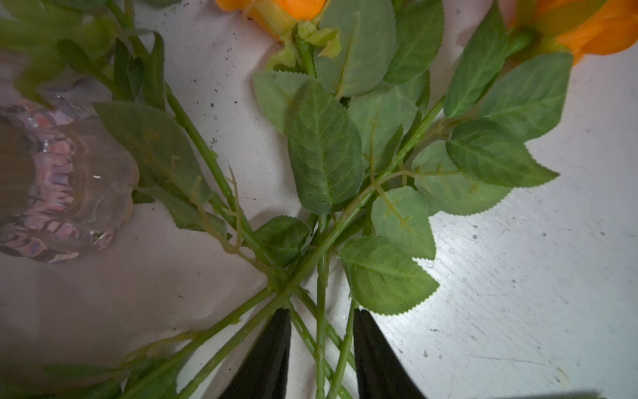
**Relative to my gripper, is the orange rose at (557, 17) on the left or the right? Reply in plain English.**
To center on the orange rose at (557, 17), the arm must translate right.

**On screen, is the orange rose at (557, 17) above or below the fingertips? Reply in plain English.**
In the image, the orange rose at (557, 17) is above the fingertips.

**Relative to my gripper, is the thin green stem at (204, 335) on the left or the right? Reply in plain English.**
To center on the thin green stem at (204, 335), the arm must translate left.

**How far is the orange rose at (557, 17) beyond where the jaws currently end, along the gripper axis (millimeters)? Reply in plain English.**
The approach-axis offset between the TCP and the orange rose at (557, 17) is 68 millimeters.

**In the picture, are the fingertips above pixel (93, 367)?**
Yes.

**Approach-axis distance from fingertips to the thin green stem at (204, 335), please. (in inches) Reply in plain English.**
Moving straight along its axis, the tool tip reaches the level of the thin green stem at (204, 335) after 0.8 inches.

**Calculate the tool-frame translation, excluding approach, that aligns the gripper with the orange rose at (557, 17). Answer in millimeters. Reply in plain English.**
In the tool frame, pointing the fingers straight at the orange rose at (557, 17) calls for a shift of 113 millimeters to the right and 111 millimeters up.

